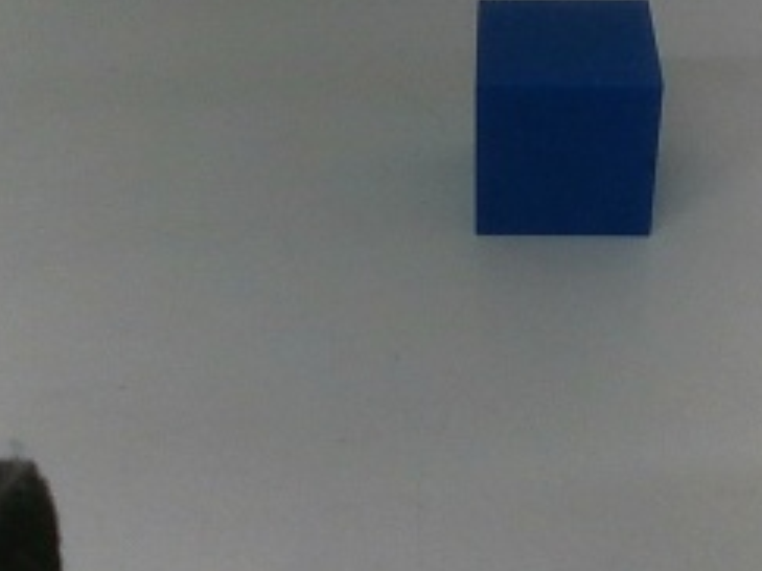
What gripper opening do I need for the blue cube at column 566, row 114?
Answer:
4.8 centimetres.
